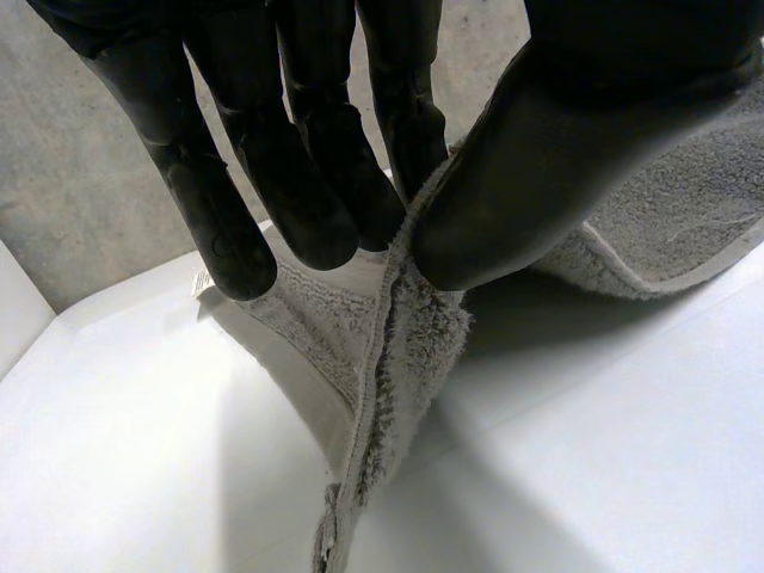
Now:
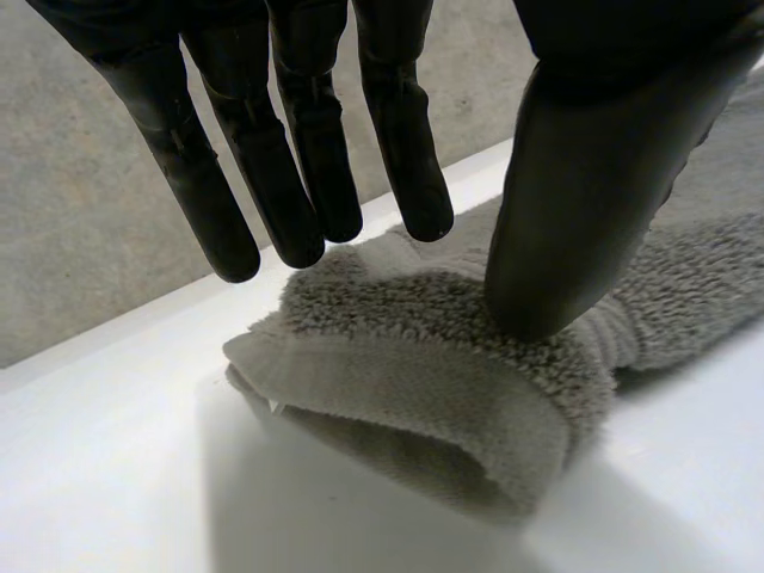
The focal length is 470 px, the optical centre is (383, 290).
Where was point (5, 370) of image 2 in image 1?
[129, 280]
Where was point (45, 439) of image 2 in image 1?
[221, 331]
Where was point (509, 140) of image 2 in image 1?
hidden
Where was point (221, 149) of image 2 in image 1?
hidden
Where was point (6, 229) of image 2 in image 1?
[130, 157]
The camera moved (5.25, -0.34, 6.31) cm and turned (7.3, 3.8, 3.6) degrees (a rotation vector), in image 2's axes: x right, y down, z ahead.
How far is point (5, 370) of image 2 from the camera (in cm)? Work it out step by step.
Match in image 1: (129, 280)
Lens distortion: small
With the camera's turn undone = (129, 280) rotated by (-7.3, -3.8, -3.6) degrees = (87, 359)
Parallax in x = 87 − 5 = 82 px
Pixels from centre = 87 − 383 = -296 px
Depth = (focal length × move right − pixels from centre × move ahead) ÷ parallax = (470 × 5.25 − (-296) × 6.31) ÷ 82 = (2467.5 − (-1867.76)) ÷ 82 = 4335.26 ÷ 82 = 52.9 cm
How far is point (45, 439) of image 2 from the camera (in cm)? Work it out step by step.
Match in image 1: (221, 331)
Lens distortion: small
With the camera's turn undone = (221, 331) rotated by (-7.3, -3.8, -3.6) degrees = (186, 406)
Parallax in x = 186 − 45 = 141 px
Pixels from centre = 186 − 383 = -197 px
Depth = (focal length × move right − pixels from centre × move ahead) ÷ parallax = (470 × 5.25 − (-197) × 6.31) ÷ 141 = (2467.5 − (-1243.07)) ÷ 141 = 3710.57 ÷ 141 = 26.3 cm
